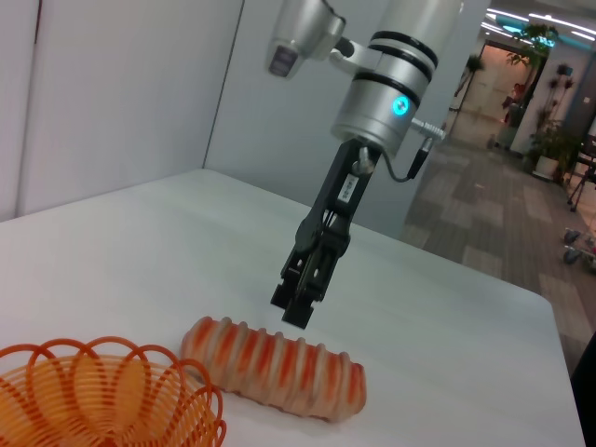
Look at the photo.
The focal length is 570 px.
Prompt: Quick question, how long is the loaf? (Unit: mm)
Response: 139 millimeters

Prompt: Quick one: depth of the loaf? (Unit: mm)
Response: 401 millimeters

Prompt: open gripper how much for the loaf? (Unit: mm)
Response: 51 millimeters

